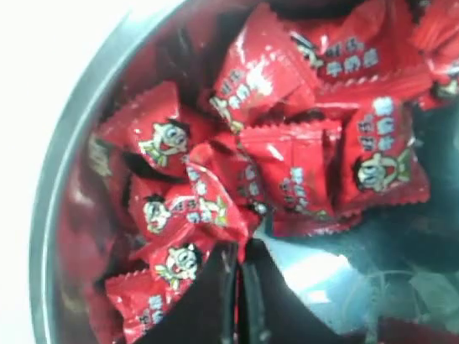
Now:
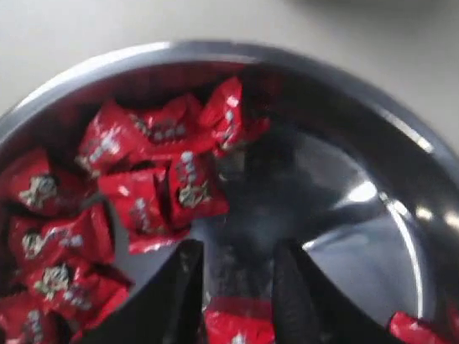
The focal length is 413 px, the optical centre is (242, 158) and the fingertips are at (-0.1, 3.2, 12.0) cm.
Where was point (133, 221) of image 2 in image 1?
[284, 196]
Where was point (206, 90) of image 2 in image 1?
out of view
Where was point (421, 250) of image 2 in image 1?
out of view
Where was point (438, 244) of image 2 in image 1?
out of view
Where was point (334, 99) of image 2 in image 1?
out of view
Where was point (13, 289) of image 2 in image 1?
[133, 266]
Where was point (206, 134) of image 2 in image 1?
[419, 66]
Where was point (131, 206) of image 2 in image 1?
[284, 176]
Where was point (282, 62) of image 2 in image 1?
out of view
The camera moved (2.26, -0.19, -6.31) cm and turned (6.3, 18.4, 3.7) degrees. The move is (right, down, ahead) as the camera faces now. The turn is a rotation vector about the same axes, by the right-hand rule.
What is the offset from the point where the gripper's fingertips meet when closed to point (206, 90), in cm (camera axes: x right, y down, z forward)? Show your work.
In image 1: out of view, so can't triangulate
Depth: about 17.8 cm
Right of the camera = (x - centre x) * depth / focal length = (206 - 242) * 17.8 / 413 = -1.6 cm
Down from the camera = (y - centre y) * depth / focal length = (90 - 158) * 17.8 / 413 = -2.9 cm
From the fingertips = (right, down, depth) - fingertips = (-1.6, -2.9, 17.8) - (-0.1, 3.2, 12.0) = (-1.5, -6.1, 5.8) cm
Between the fingers? no
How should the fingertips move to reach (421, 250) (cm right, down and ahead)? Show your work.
In image 1: out of view, so can't triangulate
Depth: about 18.1 cm
Right of the camera = (x - centre x) * depth / focal length = (421 - 242) * 18.1 / 413 = 7.8 cm
Down from the camera = (y - centre y) * depth / focal length = (250 - 158) * 18.1 / 413 = 4.0 cm
From the fingertips = (right, down, depth) - fingertips = (7.8, 4.0, 18.1) - (-0.1, 3.2, 12.0) = (7.9, 0.8, 6.1) cm
Between the fingers? no
